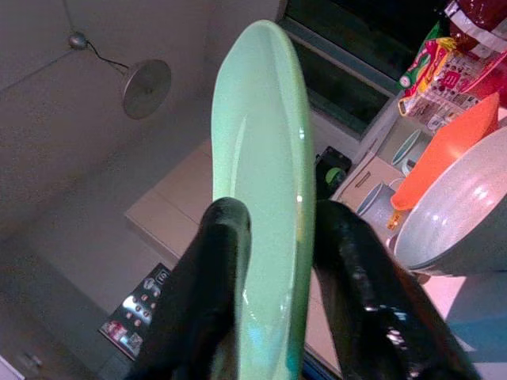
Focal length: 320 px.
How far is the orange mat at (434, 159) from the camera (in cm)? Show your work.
True size ≈ 19.6 cm
Edges: (391, 201), (498, 99)
Size in the image = √((498 − 391)² + (201 − 99)²) = 148 px
Depth = focal length × true size / size in the image = 320 × 19.6 / 148 = 42.4 cm
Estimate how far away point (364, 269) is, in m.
0.06
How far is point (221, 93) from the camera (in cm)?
20.2
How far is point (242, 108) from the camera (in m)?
0.19
